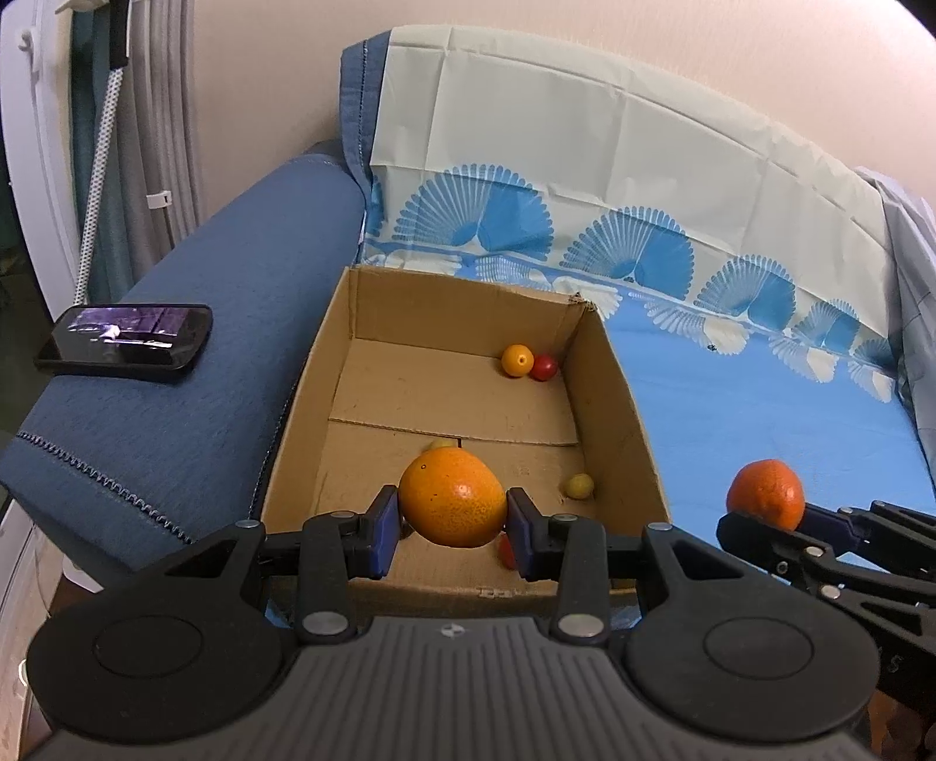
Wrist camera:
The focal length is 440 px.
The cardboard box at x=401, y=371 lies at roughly 49.8 cm from the camera.
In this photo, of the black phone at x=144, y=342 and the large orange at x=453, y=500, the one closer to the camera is the large orange.
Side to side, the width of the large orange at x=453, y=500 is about 3.7 cm.
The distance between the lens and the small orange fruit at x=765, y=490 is 14.3 cm.
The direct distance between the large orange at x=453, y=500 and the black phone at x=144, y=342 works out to 28.0 cm.
